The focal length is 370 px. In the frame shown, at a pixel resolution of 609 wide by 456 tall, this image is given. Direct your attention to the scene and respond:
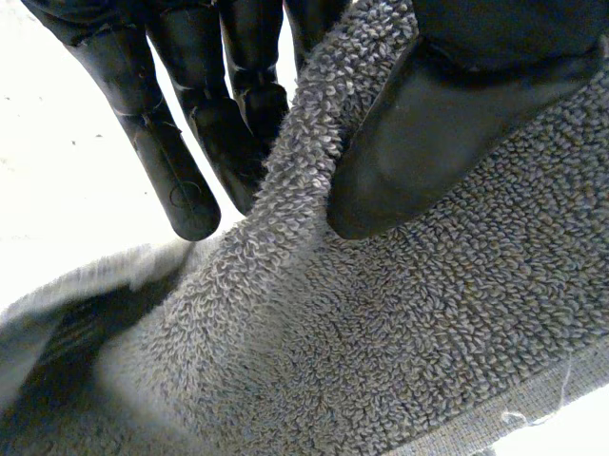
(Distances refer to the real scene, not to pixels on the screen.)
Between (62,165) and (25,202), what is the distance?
7.5cm

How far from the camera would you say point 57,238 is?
0.576m

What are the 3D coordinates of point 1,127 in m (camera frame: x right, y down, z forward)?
(-0.422, -0.144, 0.514)

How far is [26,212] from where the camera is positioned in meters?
0.547

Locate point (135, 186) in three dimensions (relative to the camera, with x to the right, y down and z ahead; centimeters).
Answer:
(-29.6, -7.8, 64.9)

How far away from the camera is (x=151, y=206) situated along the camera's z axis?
0.673 m

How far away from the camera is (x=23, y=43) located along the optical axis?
0.517 metres

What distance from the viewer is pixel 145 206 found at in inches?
26.19

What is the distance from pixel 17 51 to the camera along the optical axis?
0.514 meters

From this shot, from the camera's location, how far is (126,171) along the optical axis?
0.635 m

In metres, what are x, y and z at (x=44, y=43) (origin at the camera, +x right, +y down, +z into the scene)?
(-0.375, -0.271, 0.533)

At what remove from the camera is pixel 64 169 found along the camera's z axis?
0.572m

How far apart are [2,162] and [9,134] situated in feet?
0.135

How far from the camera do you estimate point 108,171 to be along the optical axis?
615mm
